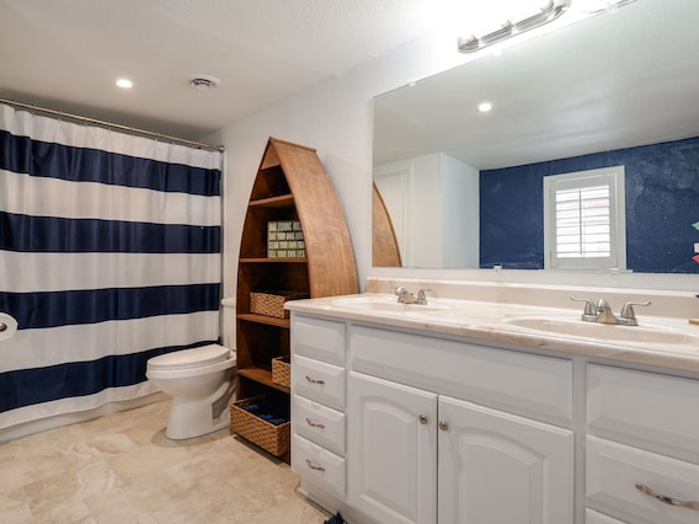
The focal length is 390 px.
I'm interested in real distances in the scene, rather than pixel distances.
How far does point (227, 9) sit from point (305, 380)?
1633 millimetres

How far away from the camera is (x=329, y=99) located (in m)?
2.36

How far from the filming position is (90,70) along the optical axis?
7.40ft

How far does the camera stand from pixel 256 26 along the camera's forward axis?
184cm

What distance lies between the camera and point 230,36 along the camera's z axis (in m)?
1.92

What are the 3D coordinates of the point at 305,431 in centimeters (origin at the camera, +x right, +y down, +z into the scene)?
(-18, 71, 167)

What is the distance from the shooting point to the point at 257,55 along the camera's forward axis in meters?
2.11

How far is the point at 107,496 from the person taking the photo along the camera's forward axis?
1.80 meters

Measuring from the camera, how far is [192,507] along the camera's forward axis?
1715mm

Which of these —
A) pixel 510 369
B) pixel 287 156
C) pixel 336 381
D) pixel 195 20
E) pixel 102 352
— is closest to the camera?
pixel 510 369

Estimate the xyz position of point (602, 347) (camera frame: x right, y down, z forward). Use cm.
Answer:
(57, 19, 88)

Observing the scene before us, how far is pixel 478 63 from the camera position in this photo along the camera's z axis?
1.69 meters

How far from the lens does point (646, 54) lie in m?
1.30

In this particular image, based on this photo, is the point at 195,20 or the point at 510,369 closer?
the point at 510,369

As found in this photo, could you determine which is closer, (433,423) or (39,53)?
(433,423)

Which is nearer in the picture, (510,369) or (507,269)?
(510,369)

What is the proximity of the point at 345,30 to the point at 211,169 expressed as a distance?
174 cm

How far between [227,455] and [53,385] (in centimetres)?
127

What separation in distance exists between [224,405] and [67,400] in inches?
38.8

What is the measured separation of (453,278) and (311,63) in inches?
55.4

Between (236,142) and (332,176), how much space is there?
3.86 feet

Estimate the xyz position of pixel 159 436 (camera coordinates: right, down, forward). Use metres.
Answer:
(-1.14, 1.05, 2.39)

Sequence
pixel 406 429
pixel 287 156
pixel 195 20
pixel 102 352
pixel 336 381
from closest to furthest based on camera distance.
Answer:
pixel 406 429, pixel 336 381, pixel 195 20, pixel 287 156, pixel 102 352
